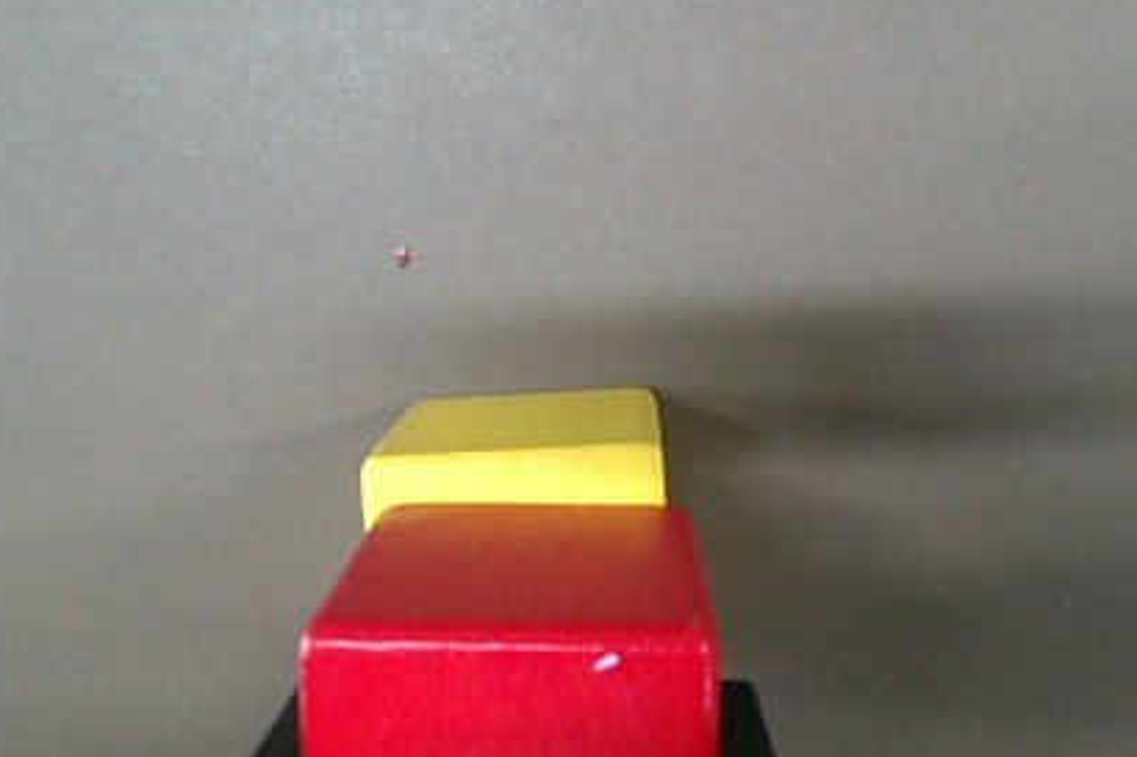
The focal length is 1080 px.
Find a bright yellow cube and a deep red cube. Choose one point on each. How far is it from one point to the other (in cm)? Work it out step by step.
Bright yellow cube: pixel (519, 453), depth: about 17.5 cm
Deep red cube: pixel (506, 738), depth: about 12.8 cm
Gap across the image: about 2.9 cm
Depth gap = 17.5 - 12.8 = 4.7 cm
Straight-line distance = sqrt(gap across the image^2 + depth gap^2) = sqrt(2.9^2 + 4.7^2) = 5.5 cm
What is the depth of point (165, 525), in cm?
22.6
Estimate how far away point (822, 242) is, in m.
0.213
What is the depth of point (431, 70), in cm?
21.0
